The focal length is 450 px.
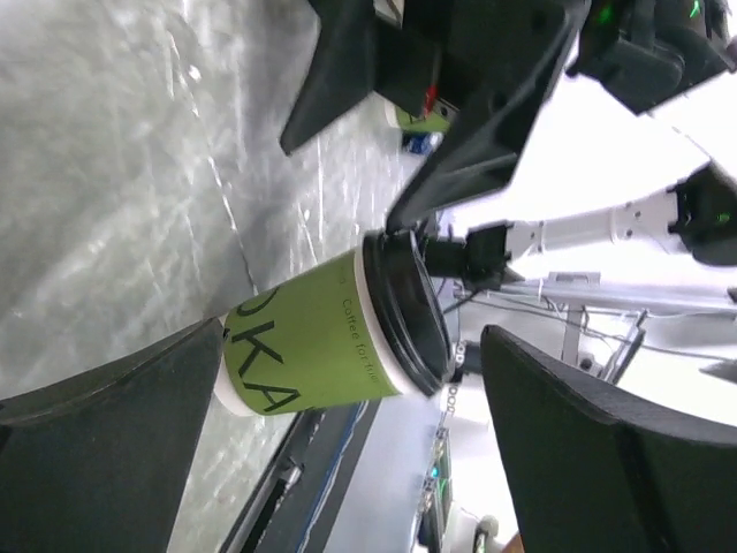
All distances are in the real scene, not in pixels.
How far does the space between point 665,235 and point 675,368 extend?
583 mm

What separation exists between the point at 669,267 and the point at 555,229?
46.2cm

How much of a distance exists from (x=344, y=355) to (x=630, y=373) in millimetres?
879

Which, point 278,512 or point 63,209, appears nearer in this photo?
point 63,209

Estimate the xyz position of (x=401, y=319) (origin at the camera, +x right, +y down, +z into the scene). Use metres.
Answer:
(0.015, 0.017, 0.192)

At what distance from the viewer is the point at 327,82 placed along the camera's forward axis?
247 millimetres

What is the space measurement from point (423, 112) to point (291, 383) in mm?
176

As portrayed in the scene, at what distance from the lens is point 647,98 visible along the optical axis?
27.5 centimetres

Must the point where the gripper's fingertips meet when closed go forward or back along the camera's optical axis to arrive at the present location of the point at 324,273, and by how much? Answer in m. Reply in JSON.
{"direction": "forward", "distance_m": 0.064}

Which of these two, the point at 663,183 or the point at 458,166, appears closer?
the point at 458,166

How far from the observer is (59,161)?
0.558 feet

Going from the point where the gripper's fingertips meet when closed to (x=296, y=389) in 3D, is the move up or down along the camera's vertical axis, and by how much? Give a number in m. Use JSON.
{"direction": "down", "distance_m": 0.035}

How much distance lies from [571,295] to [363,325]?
86.0 cm

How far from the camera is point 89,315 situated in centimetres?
18.6

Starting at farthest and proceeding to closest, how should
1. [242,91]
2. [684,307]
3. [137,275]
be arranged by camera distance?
[684,307] → [242,91] → [137,275]

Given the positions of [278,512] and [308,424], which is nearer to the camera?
[278,512]

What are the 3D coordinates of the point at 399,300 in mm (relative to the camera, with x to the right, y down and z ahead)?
(14, 9, 194)

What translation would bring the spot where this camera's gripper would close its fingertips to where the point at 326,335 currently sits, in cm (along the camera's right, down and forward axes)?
(-1.2, 0.7, 5.2)

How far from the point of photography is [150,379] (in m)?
0.101

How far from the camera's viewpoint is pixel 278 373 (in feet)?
0.704

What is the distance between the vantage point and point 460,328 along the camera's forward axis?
1.155 m

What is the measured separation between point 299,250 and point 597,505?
0.978 feet

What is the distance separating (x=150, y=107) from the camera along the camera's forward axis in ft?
0.680

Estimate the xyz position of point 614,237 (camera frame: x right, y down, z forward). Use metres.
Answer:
(0.270, -0.045, 0.488)

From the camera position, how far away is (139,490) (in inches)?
3.84

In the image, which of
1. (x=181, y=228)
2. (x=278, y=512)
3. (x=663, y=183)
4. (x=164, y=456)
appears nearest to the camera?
(x=164, y=456)

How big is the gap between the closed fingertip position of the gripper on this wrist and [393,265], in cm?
5.9
